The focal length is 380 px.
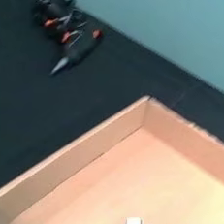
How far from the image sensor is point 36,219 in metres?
0.310

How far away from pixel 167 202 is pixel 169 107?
14.1cm

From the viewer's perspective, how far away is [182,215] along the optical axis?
1.110 ft

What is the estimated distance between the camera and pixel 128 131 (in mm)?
398

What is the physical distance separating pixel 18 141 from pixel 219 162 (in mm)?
196

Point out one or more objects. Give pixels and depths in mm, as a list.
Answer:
- box floor (107, 194): 342 mm

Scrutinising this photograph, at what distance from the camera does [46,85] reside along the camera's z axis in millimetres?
451

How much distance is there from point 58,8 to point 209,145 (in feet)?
0.929

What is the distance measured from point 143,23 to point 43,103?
538 mm

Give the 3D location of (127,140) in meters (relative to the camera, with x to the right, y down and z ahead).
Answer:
(0.016, 0.029, 0.399)

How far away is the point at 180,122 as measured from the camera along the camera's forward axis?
0.379m

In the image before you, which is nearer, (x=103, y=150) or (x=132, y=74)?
(x=103, y=150)

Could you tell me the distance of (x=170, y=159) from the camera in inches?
15.29

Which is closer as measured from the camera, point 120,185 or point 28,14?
point 120,185

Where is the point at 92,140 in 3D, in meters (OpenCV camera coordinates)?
(-0.018, 0.026, 0.349)

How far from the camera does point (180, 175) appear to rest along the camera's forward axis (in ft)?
1.226

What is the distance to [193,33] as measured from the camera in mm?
819
